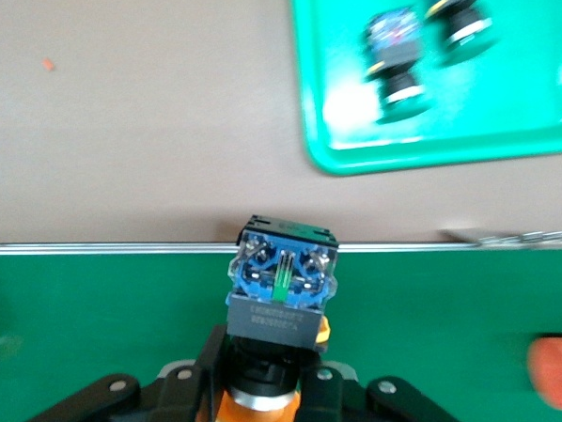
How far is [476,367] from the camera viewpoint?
263 mm

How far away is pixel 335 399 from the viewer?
10.3cm

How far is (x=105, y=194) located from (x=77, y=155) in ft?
0.136

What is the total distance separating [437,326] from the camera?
0.853ft

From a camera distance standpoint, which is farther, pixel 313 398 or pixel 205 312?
pixel 205 312

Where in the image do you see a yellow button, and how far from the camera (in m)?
(259, 418), 0.133 m

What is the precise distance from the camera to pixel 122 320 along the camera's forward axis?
26.6cm

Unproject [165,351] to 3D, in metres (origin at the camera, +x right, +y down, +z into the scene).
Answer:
(-0.085, 0.103, 0.268)

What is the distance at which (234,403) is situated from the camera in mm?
136

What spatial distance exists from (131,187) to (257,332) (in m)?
0.245

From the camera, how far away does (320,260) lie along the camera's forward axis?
0.126m

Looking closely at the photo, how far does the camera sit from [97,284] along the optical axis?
0.263 meters

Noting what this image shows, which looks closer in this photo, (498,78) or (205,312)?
(205,312)

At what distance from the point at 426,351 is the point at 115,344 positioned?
22.9 centimetres

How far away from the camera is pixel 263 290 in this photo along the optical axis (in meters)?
0.125

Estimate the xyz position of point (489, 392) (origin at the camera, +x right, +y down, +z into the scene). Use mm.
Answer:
(157, 137, 265)

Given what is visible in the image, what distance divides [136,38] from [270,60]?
0.376 feet

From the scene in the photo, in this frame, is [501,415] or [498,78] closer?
[501,415]
